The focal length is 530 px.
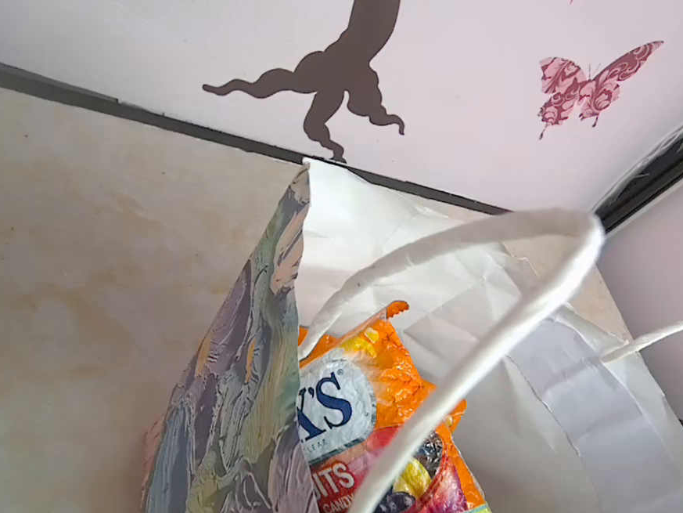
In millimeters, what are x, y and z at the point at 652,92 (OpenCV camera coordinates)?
(458, -224, 731)

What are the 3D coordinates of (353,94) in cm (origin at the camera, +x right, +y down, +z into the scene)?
(1.8, -17.6, 61.6)

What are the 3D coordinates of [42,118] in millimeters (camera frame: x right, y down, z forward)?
(-246, -107, 466)

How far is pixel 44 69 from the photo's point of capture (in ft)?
1.655

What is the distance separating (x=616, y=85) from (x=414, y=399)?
0.665m

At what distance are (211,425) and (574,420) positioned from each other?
0.598 ft

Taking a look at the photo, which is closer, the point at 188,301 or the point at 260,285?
the point at 260,285

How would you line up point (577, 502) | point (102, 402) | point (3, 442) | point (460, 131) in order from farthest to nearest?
point (460, 131) → point (102, 402) → point (3, 442) → point (577, 502)

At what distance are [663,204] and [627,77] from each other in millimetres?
267

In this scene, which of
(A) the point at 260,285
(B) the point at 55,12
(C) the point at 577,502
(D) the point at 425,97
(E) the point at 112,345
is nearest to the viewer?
(A) the point at 260,285

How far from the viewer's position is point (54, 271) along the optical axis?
0.403m

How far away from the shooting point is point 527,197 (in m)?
0.866

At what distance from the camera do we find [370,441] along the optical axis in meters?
0.214

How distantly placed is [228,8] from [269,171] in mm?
152

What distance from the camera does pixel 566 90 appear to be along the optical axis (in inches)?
27.25

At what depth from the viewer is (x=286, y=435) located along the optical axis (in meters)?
0.142

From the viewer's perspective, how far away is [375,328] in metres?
0.223

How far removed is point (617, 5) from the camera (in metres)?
0.598

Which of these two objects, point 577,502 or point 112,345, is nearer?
point 577,502

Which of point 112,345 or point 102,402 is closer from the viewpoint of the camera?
point 102,402

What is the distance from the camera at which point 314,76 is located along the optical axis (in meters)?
0.583

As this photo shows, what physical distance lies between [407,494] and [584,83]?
64.7 centimetres

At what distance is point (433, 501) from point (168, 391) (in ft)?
0.814
